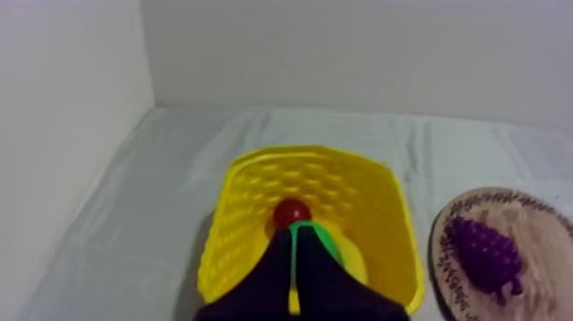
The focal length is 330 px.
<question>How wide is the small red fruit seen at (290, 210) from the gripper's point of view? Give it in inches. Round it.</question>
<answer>2</answer>
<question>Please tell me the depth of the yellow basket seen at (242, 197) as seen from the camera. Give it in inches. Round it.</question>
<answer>15</answer>
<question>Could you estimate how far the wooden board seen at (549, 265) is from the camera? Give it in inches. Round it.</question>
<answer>14</answer>
